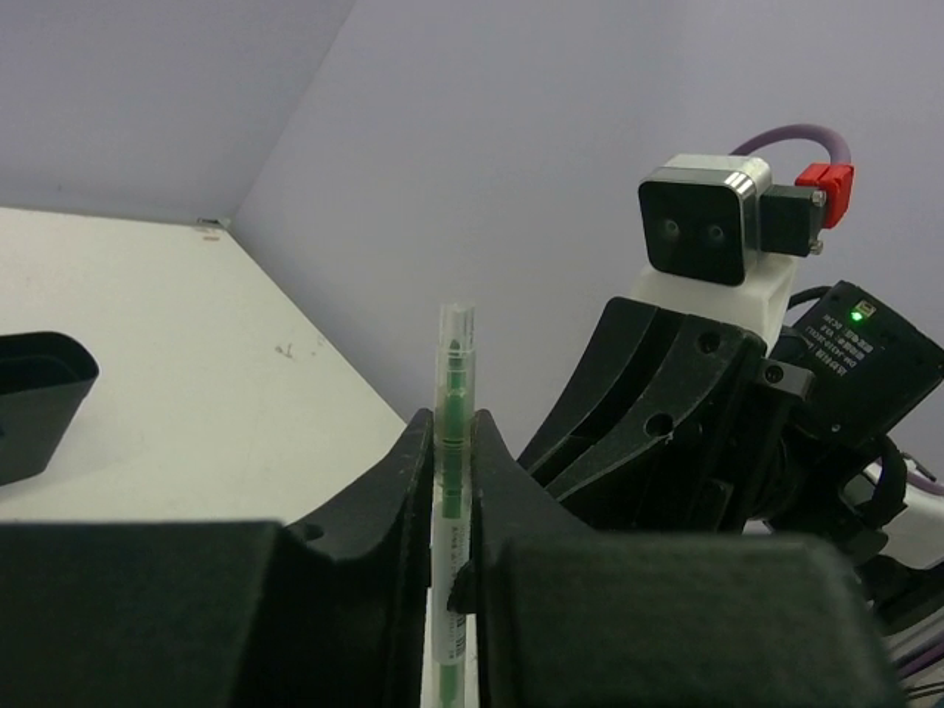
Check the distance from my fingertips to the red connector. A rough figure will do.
16 centimetres

